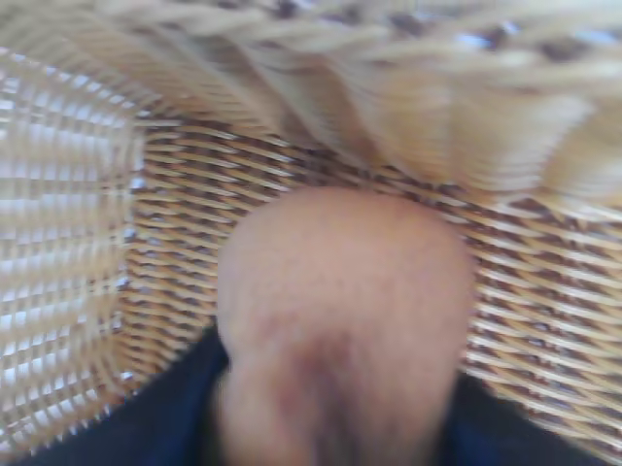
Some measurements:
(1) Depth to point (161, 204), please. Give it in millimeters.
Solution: 197 millimeters
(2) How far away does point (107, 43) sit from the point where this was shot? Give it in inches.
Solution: 5.3 inches
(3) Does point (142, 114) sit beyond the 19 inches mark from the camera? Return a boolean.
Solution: false
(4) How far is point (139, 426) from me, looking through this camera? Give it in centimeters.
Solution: 7.2 centimeters
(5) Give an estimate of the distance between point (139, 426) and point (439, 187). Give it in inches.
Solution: 4.6 inches
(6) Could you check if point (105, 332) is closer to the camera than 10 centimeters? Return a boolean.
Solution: false
